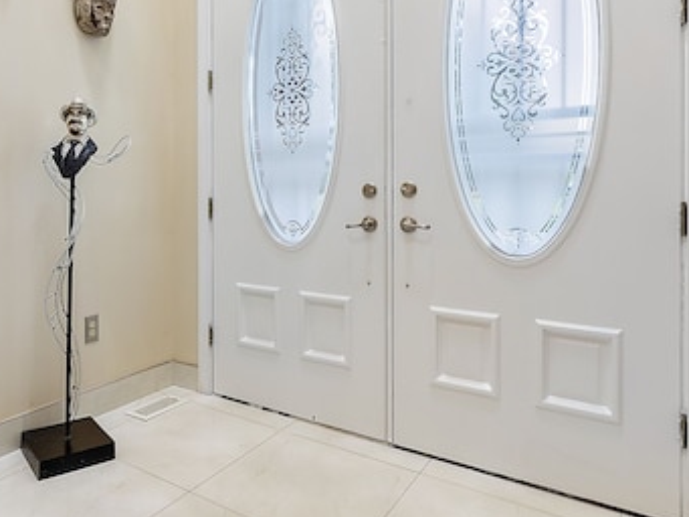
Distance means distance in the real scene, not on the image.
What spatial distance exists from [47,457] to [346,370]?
47.8 inches

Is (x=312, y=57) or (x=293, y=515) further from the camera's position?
(x=312, y=57)

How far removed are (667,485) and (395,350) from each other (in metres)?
0.90

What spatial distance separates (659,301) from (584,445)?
1.74ft

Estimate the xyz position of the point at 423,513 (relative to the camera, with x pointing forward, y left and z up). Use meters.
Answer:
(2.00, -0.22, -0.80)

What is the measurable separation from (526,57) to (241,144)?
122 cm

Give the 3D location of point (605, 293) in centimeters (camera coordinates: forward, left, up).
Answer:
(207, -81, -10)

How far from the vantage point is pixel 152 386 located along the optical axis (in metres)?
2.80

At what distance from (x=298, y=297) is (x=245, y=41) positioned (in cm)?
121

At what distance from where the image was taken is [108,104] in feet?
7.80

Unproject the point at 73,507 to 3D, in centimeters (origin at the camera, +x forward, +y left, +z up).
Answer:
(180, 88, -81)

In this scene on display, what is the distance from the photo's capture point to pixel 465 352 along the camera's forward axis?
2287 millimetres

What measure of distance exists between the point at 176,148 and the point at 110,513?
171 cm

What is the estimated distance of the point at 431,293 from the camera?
2.31 m

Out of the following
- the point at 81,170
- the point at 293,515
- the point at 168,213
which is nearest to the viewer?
the point at 293,515

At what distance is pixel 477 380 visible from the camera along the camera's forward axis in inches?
89.8

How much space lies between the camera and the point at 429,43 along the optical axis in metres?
2.18

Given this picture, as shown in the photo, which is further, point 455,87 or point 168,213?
point 168,213

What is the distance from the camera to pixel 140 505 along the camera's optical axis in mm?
1856

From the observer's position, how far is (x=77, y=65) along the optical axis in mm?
2209

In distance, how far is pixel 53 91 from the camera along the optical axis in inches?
83.3

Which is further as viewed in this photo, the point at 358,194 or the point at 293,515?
the point at 358,194

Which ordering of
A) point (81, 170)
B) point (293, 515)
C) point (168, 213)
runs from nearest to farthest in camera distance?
point (293, 515), point (81, 170), point (168, 213)
